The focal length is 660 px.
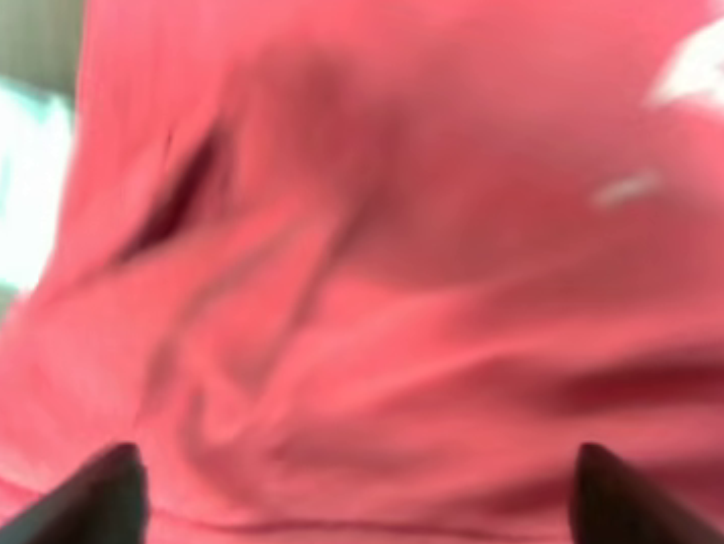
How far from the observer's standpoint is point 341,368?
0.14 m

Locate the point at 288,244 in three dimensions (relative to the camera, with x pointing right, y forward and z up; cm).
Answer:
(-1.4, 13.1, 0.6)

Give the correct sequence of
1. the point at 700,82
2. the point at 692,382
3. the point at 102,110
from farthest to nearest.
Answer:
the point at 692,382, the point at 700,82, the point at 102,110

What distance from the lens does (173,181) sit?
12.1 centimetres

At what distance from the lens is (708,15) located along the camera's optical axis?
131 millimetres

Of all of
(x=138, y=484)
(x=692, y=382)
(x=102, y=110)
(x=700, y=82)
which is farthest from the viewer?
(x=692, y=382)

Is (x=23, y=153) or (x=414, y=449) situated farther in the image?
(x=414, y=449)

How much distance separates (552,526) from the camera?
0.17 metres

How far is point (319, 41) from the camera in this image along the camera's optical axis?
4.68 inches

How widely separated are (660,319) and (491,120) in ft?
0.21

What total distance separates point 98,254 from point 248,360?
0.118 ft

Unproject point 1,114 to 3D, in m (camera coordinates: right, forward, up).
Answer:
(-0.063, 0.113, 0.027)

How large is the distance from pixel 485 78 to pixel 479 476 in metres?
0.09

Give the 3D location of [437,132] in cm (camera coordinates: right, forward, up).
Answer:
(1.5, 13.0, 2.8)

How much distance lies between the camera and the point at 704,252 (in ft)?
0.50

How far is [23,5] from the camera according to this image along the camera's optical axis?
4.29 inches

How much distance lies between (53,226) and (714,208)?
140 mm

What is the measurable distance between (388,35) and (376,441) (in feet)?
0.28

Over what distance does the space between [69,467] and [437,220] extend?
91 millimetres

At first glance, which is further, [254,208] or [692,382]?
[692,382]

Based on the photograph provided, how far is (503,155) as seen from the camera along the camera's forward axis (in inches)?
5.30

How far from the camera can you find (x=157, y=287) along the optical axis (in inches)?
5.02

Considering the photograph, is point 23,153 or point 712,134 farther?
point 712,134
